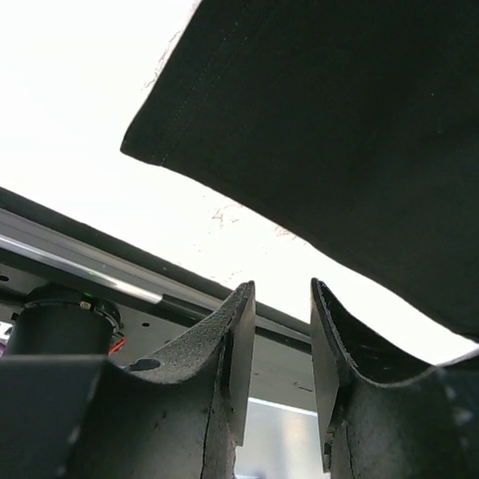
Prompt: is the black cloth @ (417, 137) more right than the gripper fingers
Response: Yes

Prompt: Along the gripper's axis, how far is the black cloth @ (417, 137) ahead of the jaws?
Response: Around 9.3 cm to go.

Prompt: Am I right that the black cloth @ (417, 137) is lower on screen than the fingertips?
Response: No.

